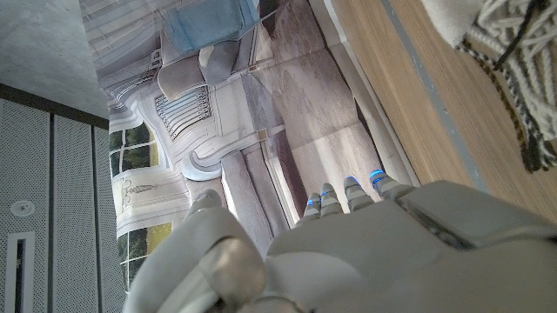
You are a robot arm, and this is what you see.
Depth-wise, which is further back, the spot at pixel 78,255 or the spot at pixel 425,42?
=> the spot at pixel 78,255
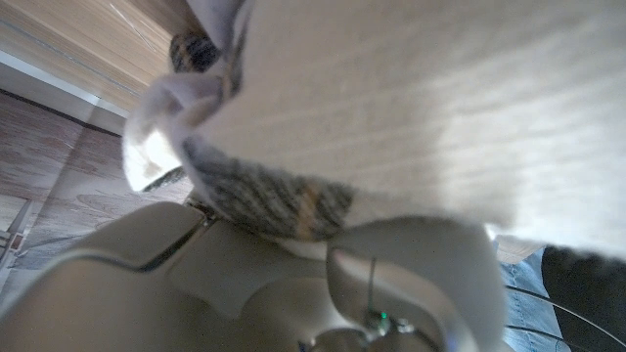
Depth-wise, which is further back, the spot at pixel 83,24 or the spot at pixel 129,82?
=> the spot at pixel 129,82
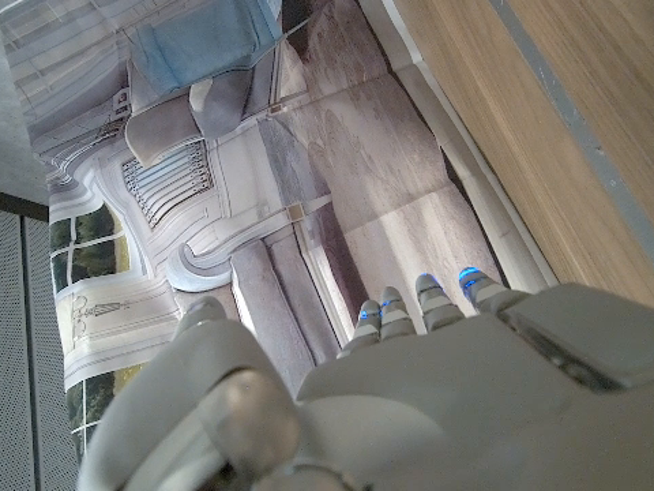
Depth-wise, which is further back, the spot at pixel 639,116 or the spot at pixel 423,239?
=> the spot at pixel 423,239
